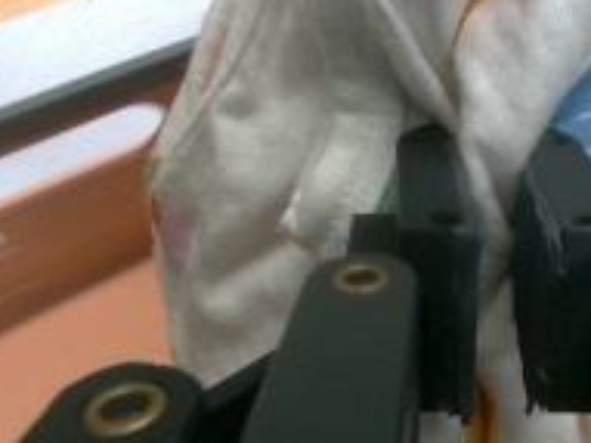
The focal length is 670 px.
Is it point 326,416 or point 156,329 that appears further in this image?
point 156,329

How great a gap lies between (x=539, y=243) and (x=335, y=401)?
39mm

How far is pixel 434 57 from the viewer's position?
100mm

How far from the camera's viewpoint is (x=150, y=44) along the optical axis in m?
0.318

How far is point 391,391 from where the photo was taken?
61 millimetres

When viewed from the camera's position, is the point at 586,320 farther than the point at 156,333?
No

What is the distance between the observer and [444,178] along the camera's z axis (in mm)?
91

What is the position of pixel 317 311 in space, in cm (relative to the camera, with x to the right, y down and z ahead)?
(0.3, 1.0, 7.4)

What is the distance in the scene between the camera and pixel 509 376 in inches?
3.92

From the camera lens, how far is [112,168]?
0.240m

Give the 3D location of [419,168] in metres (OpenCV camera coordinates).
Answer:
(0.018, -0.007, 0.094)

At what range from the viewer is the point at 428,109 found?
0.102 m

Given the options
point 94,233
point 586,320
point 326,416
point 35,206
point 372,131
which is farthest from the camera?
point 94,233

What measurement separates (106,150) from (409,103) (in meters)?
0.215

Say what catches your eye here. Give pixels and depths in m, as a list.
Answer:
- cloth [431, 72]: 0.099 m

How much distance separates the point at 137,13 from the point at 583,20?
26.4 cm

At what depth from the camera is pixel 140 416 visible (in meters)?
0.066

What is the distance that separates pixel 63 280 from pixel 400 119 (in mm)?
191
